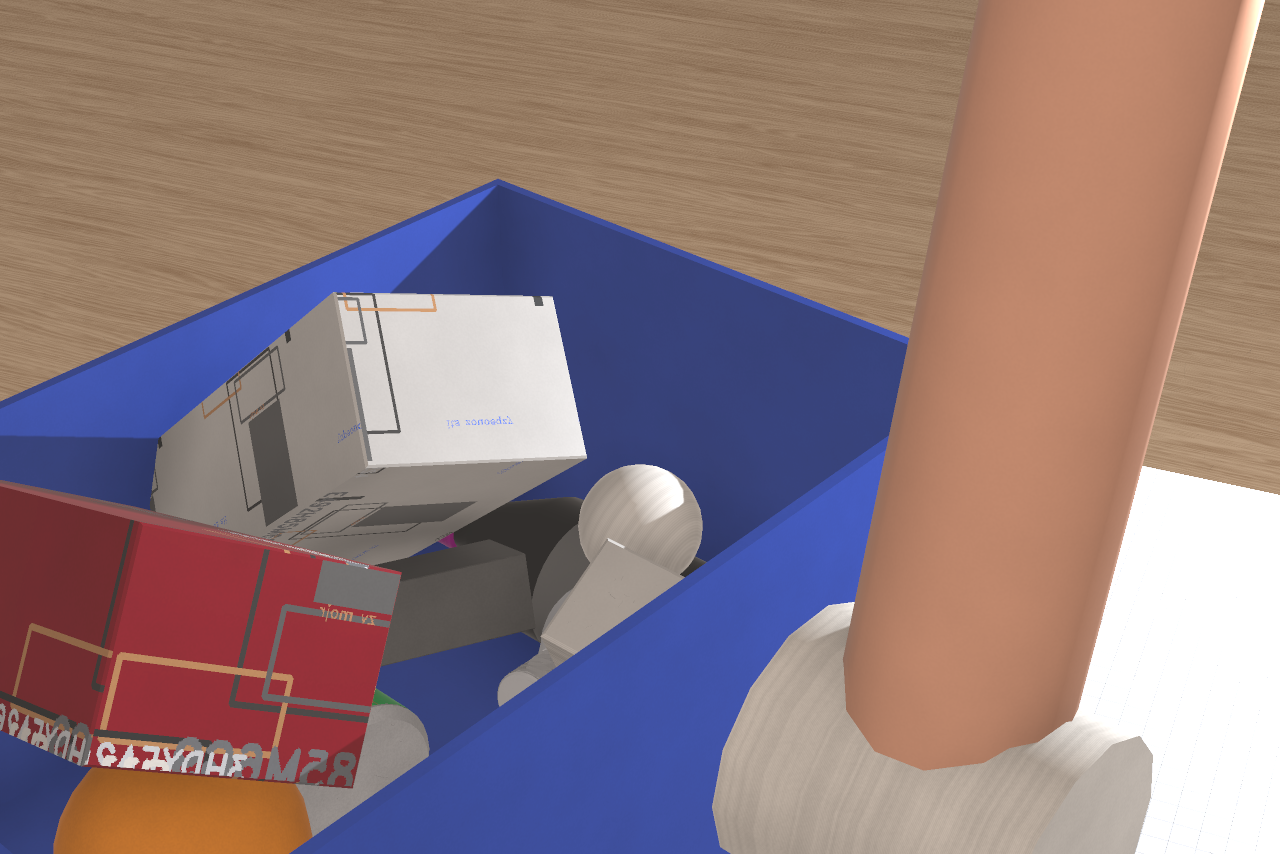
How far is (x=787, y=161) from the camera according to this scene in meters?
2.788

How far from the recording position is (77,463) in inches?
27.87

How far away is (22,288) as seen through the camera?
246.7cm

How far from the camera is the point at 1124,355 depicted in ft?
1.441

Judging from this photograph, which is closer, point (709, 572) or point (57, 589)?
point (57, 589)

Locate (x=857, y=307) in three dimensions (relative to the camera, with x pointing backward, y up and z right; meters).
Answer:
(-2.402, 0.153, 0.279)

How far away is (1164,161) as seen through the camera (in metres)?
0.421

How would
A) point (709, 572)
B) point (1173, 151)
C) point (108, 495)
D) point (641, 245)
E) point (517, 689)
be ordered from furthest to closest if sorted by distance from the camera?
1. point (641, 245)
2. point (108, 495)
3. point (517, 689)
4. point (709, 572)
5. point (1173, 151)

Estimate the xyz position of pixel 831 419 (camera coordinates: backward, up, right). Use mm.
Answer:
(-750, 3, 77)

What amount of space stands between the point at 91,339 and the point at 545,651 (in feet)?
5.872

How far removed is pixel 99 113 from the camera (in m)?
2.967

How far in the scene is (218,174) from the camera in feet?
9.077

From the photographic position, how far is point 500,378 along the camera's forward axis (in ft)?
2.109

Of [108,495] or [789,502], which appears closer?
[108,495]

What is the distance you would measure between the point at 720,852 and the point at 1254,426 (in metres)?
1.648

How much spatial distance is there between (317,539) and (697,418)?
0.623 feet

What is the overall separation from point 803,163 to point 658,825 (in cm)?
223.9
